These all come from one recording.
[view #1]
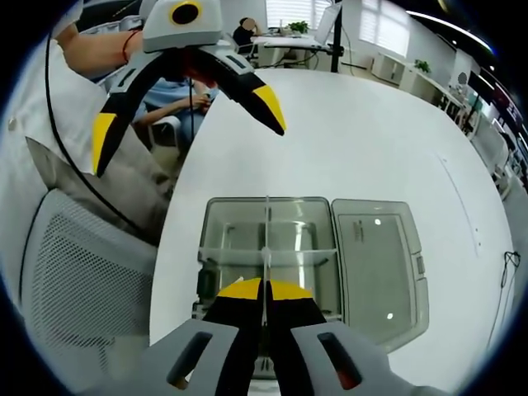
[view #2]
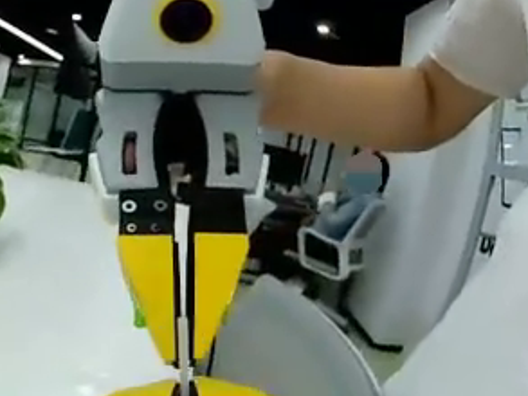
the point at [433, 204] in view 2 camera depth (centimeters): 218.0
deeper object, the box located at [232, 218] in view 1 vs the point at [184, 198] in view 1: point at [184, 198] in view 1
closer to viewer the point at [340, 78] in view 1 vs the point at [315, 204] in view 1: point at [315, 204] in view 1
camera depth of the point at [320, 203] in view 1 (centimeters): 15.9
